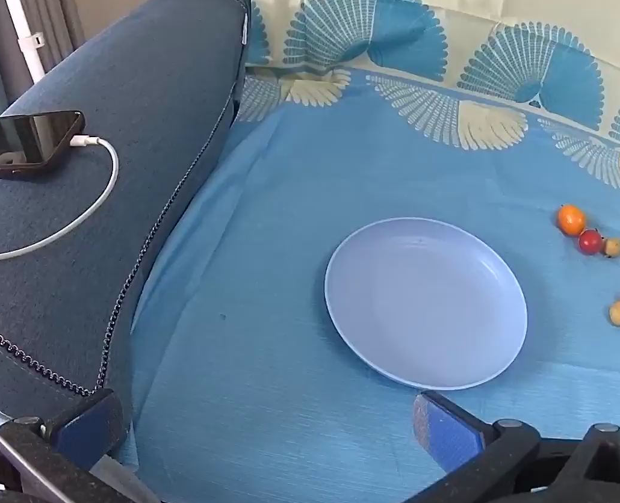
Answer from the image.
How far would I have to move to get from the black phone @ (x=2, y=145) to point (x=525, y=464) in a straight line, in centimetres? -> 38.6 centimetres
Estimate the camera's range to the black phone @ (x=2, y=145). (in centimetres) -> 29.3 centimetres
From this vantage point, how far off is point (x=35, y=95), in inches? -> 14.3 inches
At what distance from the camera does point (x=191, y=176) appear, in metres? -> 0.489 metres
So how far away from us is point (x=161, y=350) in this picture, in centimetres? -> 37.1 centimetres
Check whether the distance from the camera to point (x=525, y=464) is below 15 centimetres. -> Yep
